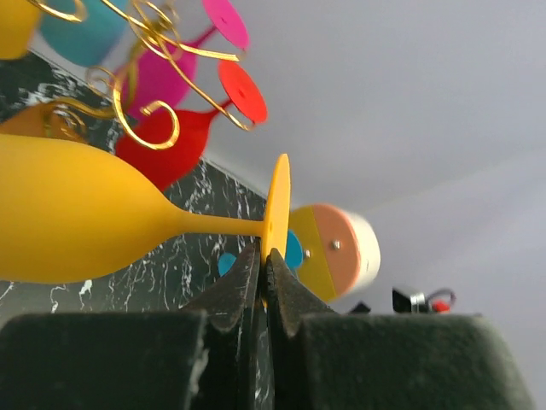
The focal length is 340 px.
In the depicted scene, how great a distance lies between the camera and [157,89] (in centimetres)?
40.1

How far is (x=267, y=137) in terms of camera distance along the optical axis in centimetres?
81.7

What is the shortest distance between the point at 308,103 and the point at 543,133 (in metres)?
0.62

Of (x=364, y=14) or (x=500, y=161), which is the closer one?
(x=364, y=14)

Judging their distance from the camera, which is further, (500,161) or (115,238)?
(500,161)

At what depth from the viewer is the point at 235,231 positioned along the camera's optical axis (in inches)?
6.31

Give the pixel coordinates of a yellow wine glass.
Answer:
(78, 214)

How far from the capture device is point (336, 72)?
0.67m

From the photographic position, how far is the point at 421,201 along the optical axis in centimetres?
102.4

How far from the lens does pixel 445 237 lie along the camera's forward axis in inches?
36.76

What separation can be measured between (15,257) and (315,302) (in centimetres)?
12.3

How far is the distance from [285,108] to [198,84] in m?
0.20

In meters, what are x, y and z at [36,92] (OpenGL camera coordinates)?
(-0.367, 0.182, -0.525)

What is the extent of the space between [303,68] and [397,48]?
0.595ft

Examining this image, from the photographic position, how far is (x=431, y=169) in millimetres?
955

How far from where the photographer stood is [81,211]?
0.14m

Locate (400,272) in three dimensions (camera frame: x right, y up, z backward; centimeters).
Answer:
(39.2, -19.3, -97.7)

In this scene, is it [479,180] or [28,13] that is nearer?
[28,13]
